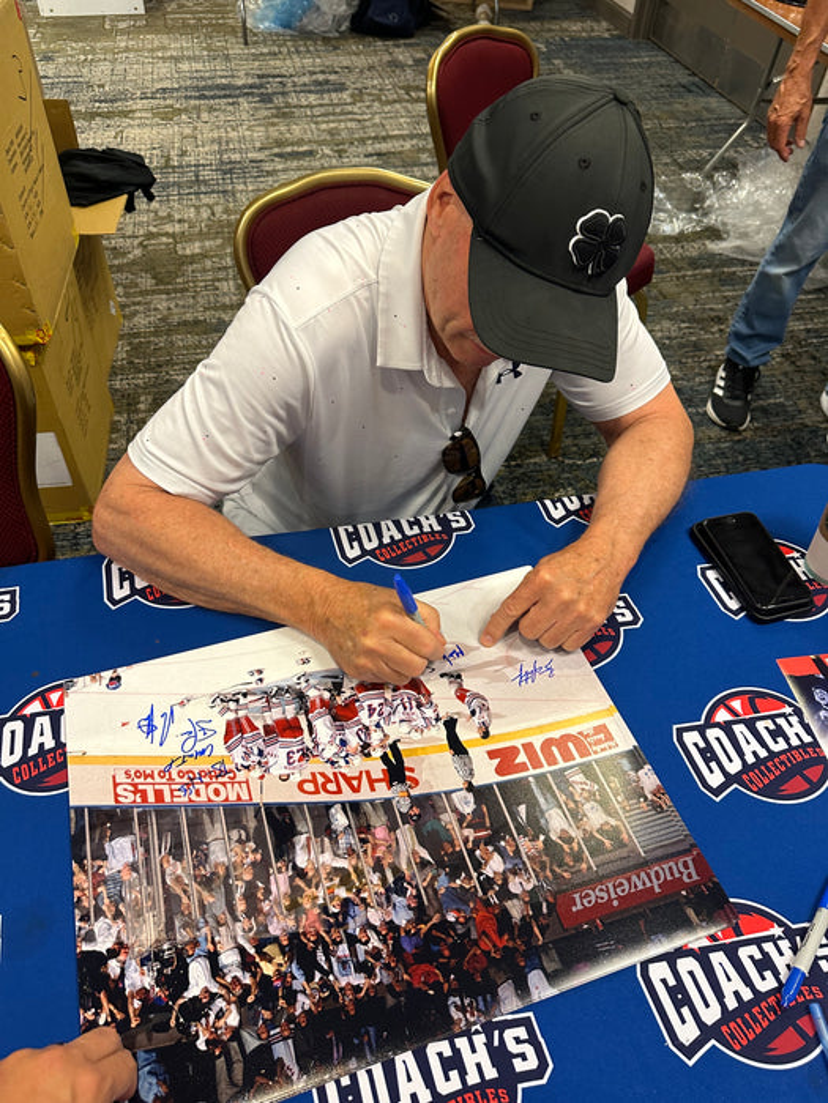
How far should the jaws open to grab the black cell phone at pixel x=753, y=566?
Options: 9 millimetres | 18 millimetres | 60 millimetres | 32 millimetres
60 millimetres
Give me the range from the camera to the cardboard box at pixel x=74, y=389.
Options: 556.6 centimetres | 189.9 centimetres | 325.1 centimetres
189.9 centimetres
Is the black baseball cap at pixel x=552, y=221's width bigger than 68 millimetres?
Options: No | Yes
Yes
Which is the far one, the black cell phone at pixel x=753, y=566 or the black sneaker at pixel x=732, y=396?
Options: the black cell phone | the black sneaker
the black sneaker
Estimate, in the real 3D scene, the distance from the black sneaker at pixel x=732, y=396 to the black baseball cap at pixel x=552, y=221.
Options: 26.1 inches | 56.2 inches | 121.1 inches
56.2 inches
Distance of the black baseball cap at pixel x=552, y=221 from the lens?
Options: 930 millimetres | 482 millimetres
930 millimetres
